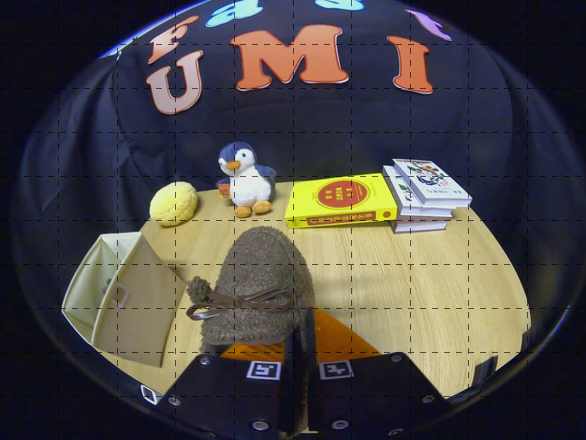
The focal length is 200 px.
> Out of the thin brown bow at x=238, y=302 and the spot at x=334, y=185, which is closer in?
thin brown bow at x=238, y=302
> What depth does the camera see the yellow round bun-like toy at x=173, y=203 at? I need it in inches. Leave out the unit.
20.6
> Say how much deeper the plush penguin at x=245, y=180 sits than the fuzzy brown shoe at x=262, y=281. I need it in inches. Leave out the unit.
15.2
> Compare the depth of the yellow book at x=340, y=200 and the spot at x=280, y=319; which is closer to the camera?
spot at x=280, y=319
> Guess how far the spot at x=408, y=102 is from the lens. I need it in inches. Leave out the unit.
18.8
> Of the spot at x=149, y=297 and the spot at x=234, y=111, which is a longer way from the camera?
spot at x=234, y=111
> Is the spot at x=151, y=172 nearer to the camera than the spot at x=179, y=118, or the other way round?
spot at x=179, y=118
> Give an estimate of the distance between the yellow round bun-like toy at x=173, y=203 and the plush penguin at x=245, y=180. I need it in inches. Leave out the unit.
9.3
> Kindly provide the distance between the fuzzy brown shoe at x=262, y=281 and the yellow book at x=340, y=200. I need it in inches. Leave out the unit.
14.8
